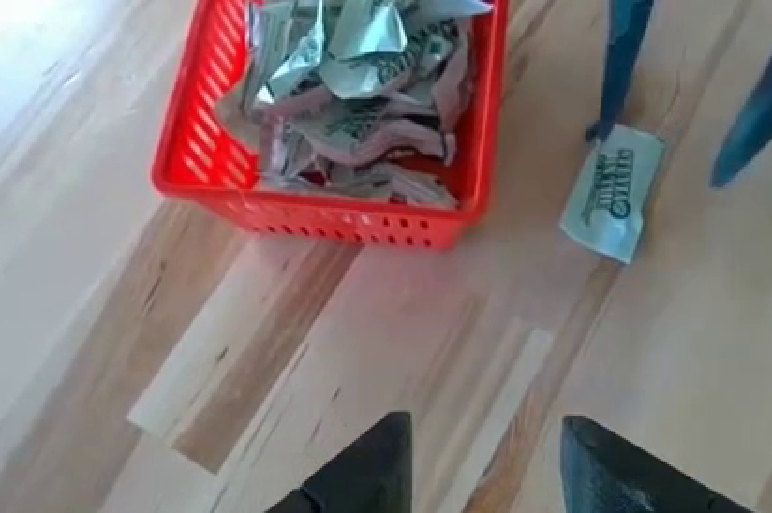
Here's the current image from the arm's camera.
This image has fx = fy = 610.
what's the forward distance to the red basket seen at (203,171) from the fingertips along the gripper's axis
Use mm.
Approx. 134 millimetres
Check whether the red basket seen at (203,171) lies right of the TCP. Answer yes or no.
No
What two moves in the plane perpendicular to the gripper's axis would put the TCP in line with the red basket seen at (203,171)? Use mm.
Left: 98 millimetres, then up: 39 millimetres
